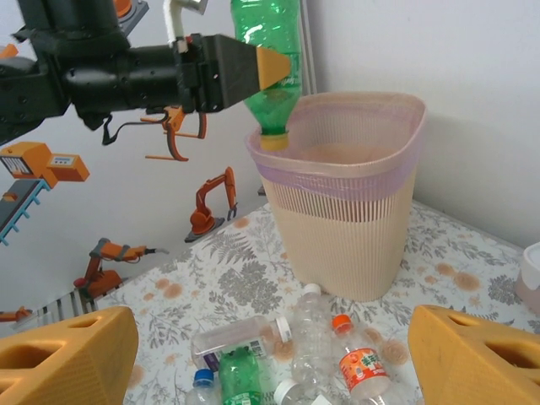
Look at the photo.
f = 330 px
Query: Is the bin seen at <346, 219> to the right of the fingers?
Result: yes
Query: To get to the bin seen at <346, 219>, what vertical direction in the photo does the green bottle need to move in?
Result: down
Query: The bin seen at <346, 219> stays put; to reach it, must the green bottle move farther from the camera or closer to it?
Result: farther
